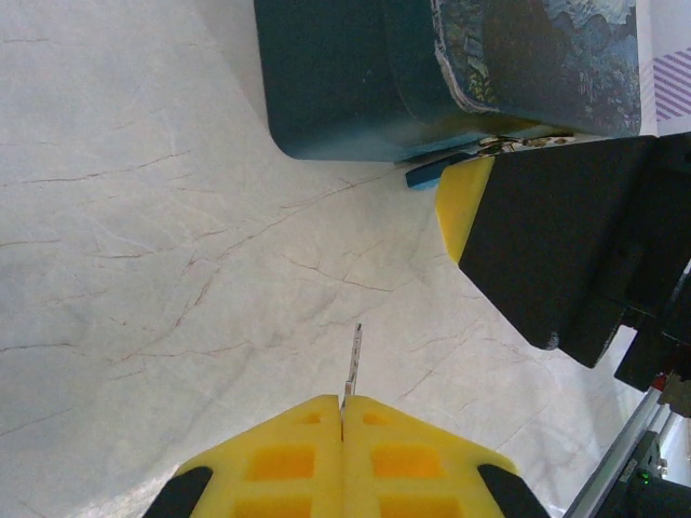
1. What depth would a depth sensor at the camera report for the padlock near 507,140 (centimetres)? Digits only.
14.9
2. How far into the scene is the dark blue starry-night tin box near 346,86, counting from the camera (centimetres)? Digits only.
11.8
3. Let me check the distance from the key near 352,362 to the dark blue starry-night tin box near 346,86. In centimetres, please. Digits only.
10.4
